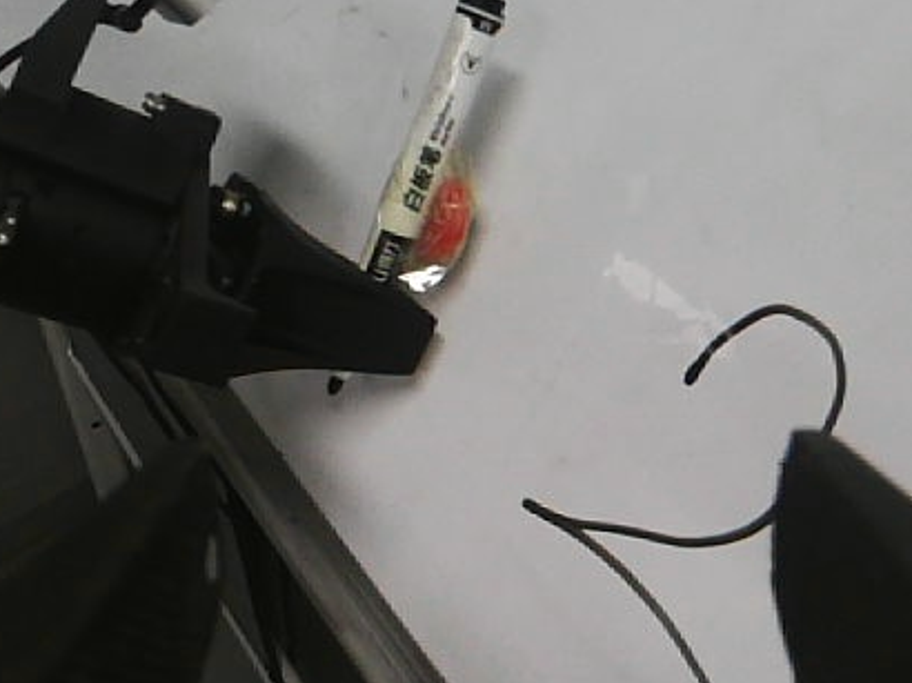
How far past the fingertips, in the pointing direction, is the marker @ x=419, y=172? The marker @ x=419, y=172 is 0.231 m ahead.
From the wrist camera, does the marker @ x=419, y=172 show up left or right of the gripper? For the marker @ x=419, y=172, it's left.
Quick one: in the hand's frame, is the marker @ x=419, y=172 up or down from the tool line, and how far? It's 0.037 m down in the gripper's frame.
